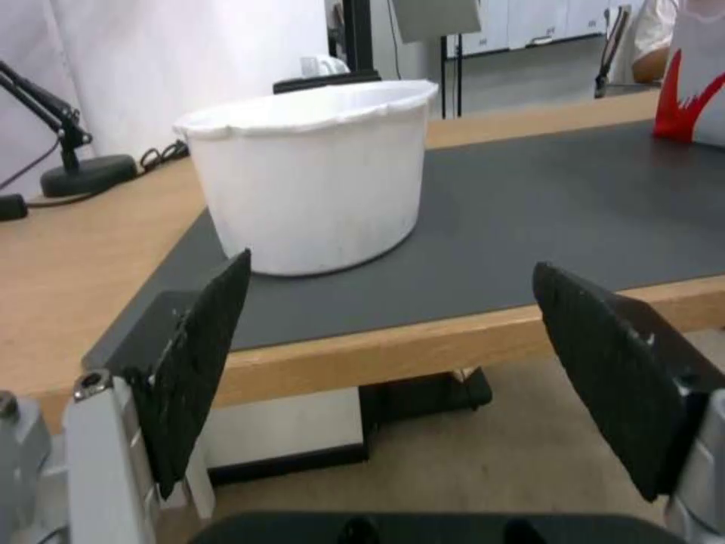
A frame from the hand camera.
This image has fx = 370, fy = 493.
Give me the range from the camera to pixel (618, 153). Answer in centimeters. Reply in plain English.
Pixel (618, 153) appears at a camera distance of 49.2 centimeters.
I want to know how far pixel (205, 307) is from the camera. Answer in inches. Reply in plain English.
The estimated depth of pixel (205, 307) from the camera is 4.1 inches.
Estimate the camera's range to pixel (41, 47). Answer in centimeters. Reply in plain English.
Relative to the camera, pixel (41, 47) sits at a depth of 72.5 centimeters.
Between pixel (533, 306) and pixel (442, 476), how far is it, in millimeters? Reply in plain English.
The straight-line distance between pixel (442, 476) and pixel (533, 306) is 944 millimeters.
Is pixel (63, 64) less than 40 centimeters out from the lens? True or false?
false
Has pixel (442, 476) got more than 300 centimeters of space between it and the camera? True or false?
false
